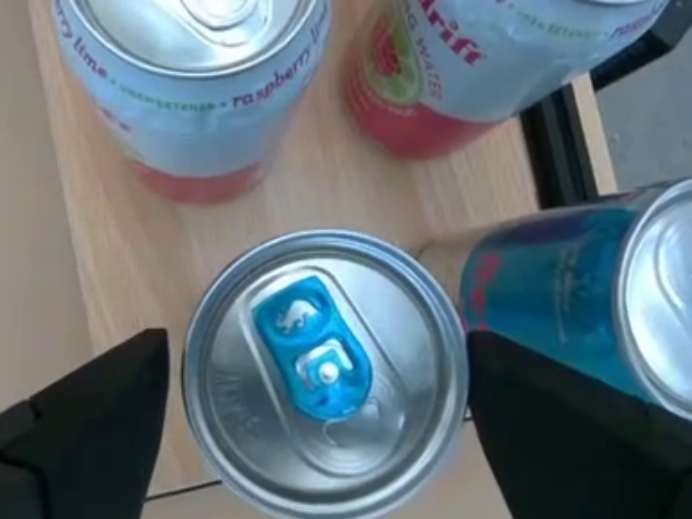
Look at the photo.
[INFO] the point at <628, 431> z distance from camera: 0.072 m
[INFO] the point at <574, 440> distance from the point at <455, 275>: 0.124 m
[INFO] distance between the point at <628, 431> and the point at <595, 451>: 0.005 m
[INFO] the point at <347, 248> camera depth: 0.105 m
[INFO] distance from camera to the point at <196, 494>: 0.261 m
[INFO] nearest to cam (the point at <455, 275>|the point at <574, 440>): The point at <574, 440>
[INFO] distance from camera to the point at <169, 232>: 0.227 m
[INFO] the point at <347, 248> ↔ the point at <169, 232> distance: 0.142 m
